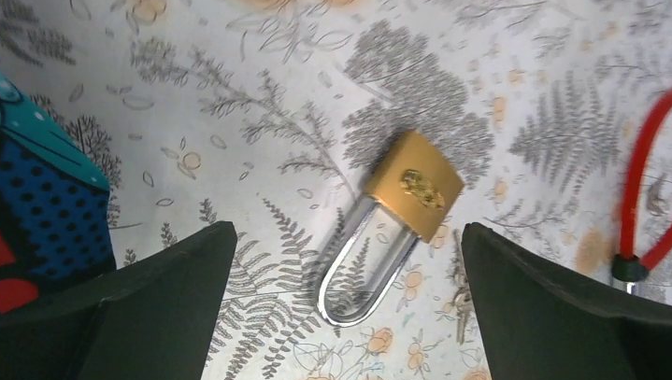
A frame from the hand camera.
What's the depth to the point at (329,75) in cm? 20.5
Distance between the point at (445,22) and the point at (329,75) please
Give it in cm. 8.6
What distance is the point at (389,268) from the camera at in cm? 24.3
